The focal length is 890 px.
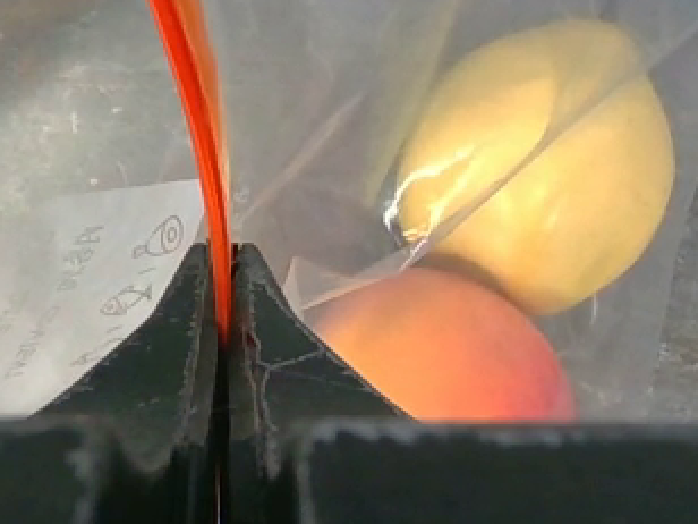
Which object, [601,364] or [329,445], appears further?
[601,364]

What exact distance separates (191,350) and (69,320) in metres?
0.231

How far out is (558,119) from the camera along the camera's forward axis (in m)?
0.275

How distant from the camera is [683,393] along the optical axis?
0.328 metres

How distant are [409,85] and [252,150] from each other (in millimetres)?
59

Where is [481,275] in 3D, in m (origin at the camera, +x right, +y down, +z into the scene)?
(0.041, 0.004, 0.286)

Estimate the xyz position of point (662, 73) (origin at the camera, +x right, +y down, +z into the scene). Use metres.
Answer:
(0.106, -0.065, 0.310)

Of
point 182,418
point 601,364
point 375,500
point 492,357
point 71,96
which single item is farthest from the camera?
point 601,364

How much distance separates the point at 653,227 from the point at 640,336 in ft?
0.163

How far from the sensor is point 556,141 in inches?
10.77

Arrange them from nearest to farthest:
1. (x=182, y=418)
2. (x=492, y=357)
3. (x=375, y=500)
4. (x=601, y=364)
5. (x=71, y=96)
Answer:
(x=375, y=500), (x=182, y=418), (x=492, y=357), (x=71, y=96), (x=601, y=364)

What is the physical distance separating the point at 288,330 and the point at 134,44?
22.1 centimetres

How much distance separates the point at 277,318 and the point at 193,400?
1.03 inches

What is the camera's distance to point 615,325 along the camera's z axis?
1.059 feet

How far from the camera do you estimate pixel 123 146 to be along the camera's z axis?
0.305m

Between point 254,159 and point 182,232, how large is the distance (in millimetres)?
36

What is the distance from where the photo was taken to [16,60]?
0.299 meters

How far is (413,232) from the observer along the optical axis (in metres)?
0.296

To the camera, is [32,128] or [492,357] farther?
[32,128]

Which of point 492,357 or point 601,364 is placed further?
point 601,364

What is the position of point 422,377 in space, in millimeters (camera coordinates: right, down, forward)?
(20, 32, 262)

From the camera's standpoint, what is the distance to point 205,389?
0.090 metres

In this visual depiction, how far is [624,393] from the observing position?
32.7 cm
